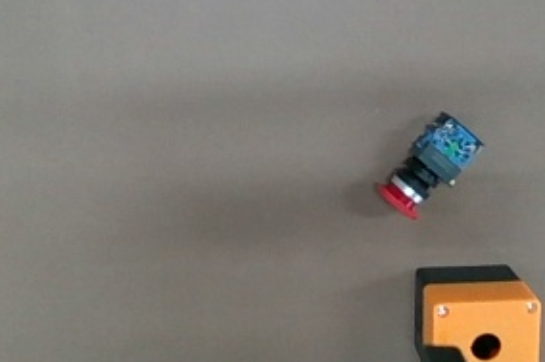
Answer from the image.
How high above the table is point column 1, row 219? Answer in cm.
0.0cm
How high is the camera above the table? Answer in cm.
55.1cm
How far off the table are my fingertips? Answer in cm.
40.0cm
